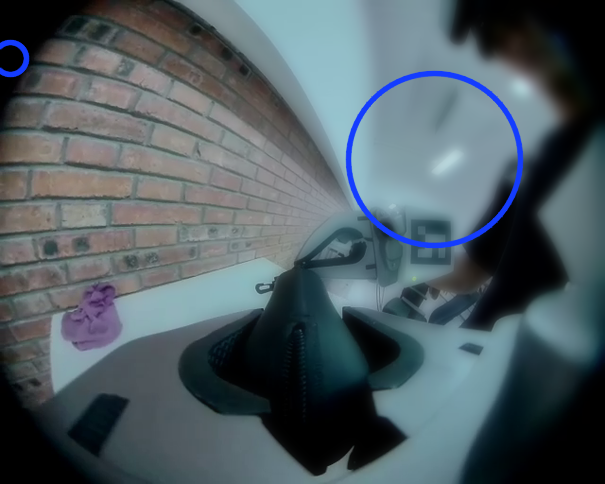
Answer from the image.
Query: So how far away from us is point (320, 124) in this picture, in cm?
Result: 49.6 cm, roughly.
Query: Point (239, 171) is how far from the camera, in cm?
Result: Point (239, 171) sits about 43.4 cm away.
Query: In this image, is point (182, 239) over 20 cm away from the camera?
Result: Yes
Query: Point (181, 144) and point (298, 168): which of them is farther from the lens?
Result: That would be point (298, 168).
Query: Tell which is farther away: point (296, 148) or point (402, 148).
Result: Farther: point (402, 148)
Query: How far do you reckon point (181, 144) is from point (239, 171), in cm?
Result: Approximately 20.6 cm.
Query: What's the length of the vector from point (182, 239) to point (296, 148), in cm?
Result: Around 63.9 cm.
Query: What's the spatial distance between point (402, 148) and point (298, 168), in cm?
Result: 296.7 cm or so.
